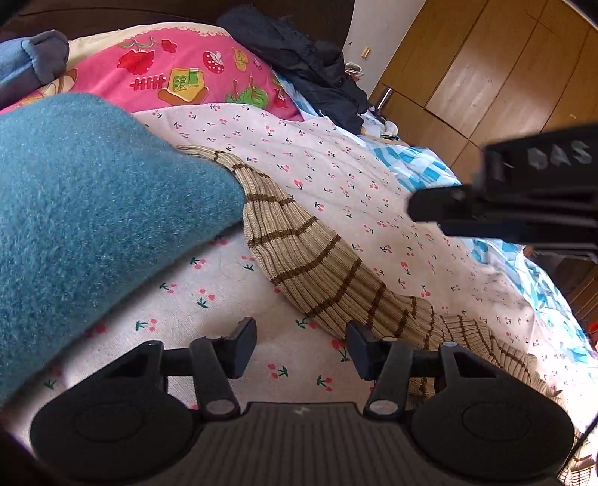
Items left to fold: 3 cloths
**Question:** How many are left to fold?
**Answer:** 3 cloths

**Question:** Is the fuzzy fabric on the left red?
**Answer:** No, the fuzzy fabric on the left is teal blue.

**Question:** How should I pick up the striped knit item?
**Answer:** Pinch a fold and lift gently.

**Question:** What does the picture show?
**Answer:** A black gripper faces a striped knit item lying on a cherry-print sheet, with a teal fuzzy fabric and other cloths around it.

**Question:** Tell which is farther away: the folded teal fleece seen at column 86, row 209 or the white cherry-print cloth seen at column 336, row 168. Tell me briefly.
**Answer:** The white cherry-print cloth, it's more distant.

